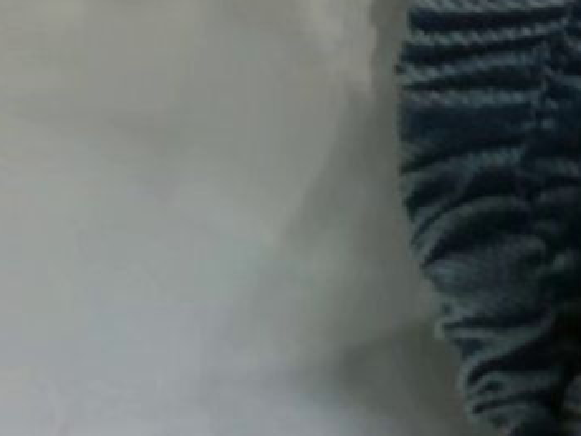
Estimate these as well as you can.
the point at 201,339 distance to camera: 14 centimetres.
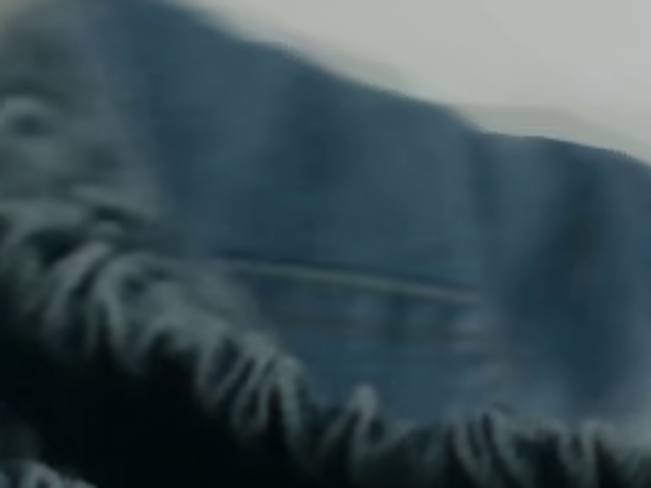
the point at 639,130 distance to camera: 42 centimetres.
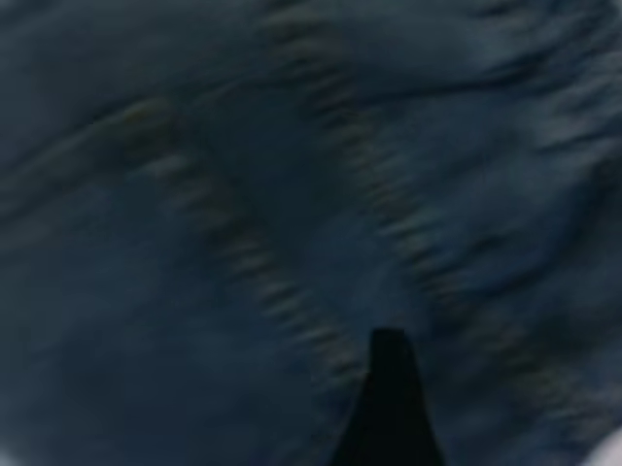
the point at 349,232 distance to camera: 22 centimetres.
